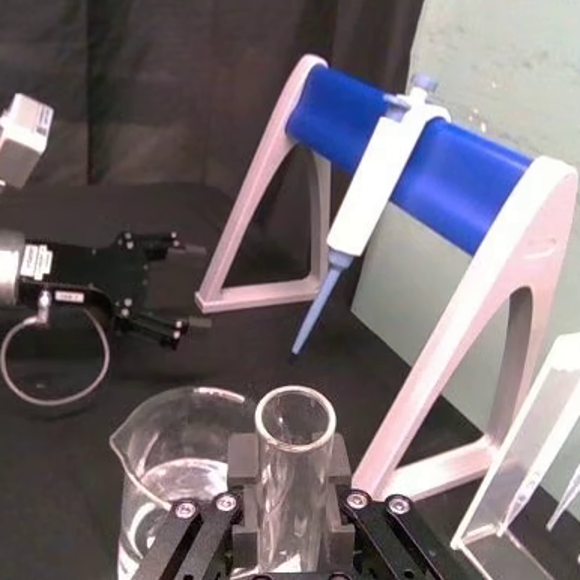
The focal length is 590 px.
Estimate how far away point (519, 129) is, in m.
0.793
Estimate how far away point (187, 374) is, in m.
0.554
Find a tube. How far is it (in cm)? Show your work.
Position in the image: (293, 465)
Edges: (259, 479), (326, 479)
Span in pixels = 326 - 259 = 67 px
Real span ~ 1.6 cm
Distance = focal length * real span / span in pixels = 590 * 1.6 / 67 = 14.1 cm
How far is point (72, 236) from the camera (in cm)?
75.4
